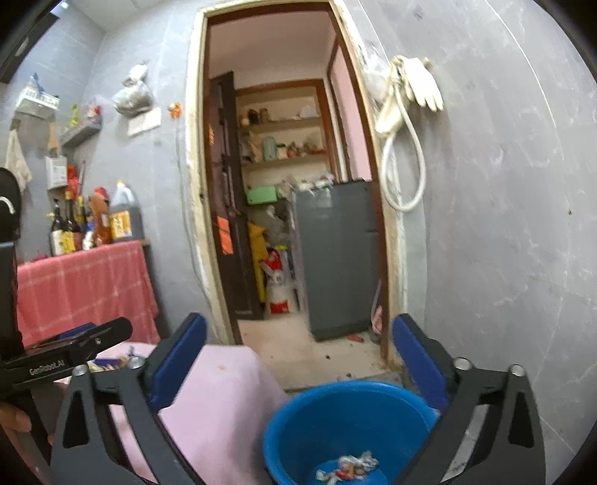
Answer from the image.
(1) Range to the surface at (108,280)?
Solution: Roughly 20 in
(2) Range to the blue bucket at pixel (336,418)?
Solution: Roughly 15 in
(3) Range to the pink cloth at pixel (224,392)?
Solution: Roughly 11 in
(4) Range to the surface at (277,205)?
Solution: Roughly 69 in
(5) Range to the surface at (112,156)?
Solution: Roughly 28 in
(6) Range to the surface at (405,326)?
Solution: Roughly 4 in
